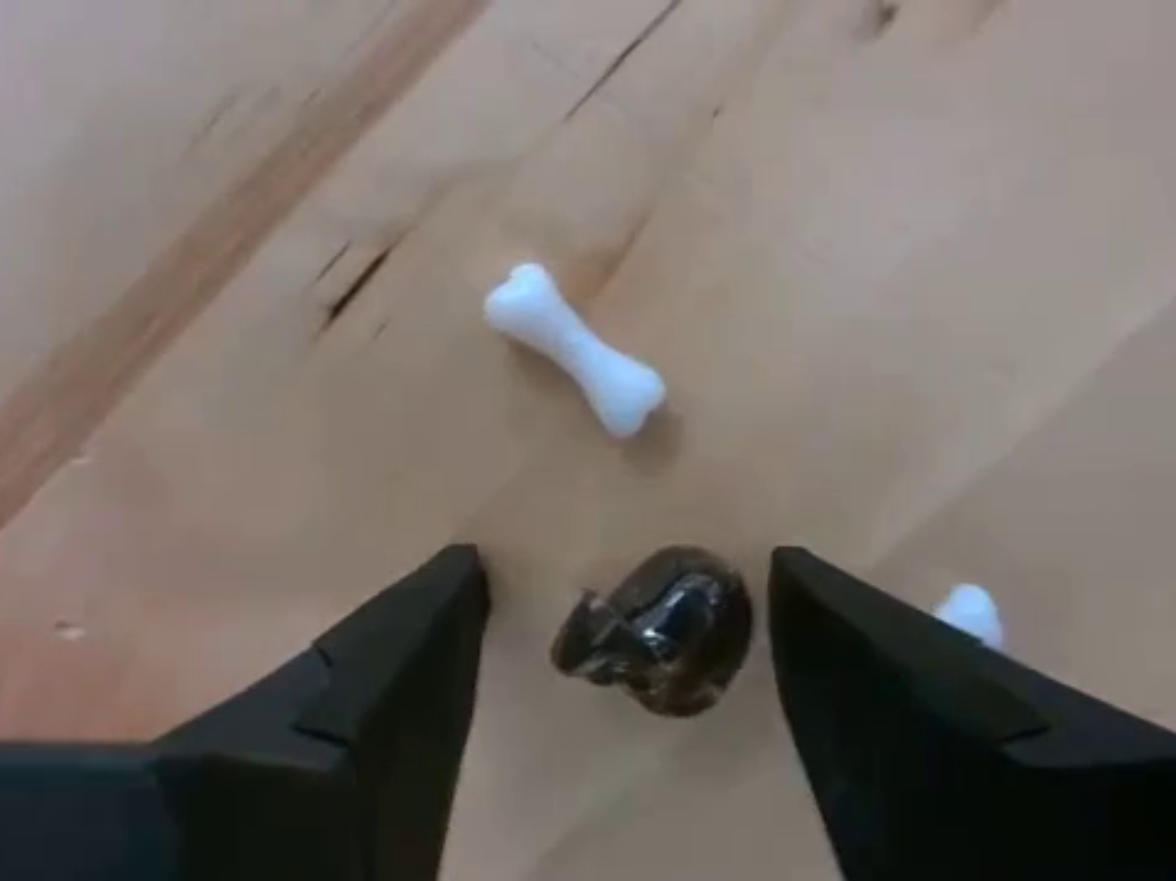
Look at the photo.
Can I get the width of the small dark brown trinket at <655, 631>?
22 mm

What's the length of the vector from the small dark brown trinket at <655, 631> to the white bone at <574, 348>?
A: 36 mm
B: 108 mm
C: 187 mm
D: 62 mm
A

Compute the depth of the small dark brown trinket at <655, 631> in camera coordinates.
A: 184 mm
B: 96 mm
B

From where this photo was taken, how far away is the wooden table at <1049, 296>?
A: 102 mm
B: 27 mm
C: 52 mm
A

